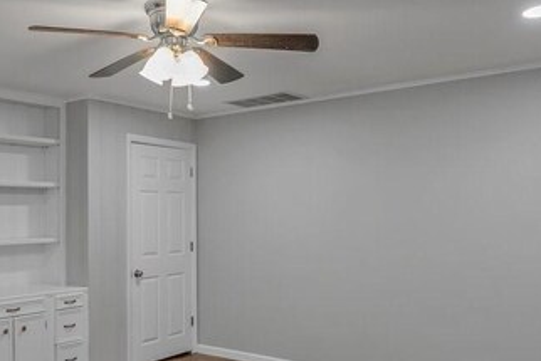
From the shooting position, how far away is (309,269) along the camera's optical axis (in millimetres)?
5309

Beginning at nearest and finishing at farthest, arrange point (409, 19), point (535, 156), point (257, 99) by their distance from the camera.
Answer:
point (409, 19) → point (535, 156) → point (257, 99)

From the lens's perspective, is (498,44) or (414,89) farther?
(414,89)

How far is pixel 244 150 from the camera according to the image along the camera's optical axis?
19.1 ft

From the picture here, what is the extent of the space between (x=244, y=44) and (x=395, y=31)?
4.07ft

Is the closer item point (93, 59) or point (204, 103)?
point (93, 59)

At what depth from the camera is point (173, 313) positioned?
5.74m

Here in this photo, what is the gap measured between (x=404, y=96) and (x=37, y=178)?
330 centimetres

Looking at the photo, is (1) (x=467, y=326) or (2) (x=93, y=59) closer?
(2) (x=93, y=59)

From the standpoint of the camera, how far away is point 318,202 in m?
5.33

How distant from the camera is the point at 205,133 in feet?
20.0

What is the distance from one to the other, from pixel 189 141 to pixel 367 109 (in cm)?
195

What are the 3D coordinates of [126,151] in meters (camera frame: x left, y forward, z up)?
(1.37, 5.27, 0.27)

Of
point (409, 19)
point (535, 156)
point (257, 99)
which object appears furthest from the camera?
point (257, 99)

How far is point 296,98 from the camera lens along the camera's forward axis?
209 inches

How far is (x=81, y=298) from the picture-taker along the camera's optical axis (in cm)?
475

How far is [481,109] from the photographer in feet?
15.1

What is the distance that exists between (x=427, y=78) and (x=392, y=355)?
2.26 meters

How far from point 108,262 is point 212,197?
4.71 ft

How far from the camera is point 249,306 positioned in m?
5.67

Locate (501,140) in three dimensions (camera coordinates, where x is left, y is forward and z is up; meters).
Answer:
(-1.66, 4.50, 0.27)

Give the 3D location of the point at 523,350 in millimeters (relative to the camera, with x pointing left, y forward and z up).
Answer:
(-1798, 4297, -1240)

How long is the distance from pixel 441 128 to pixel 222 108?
2036 mm
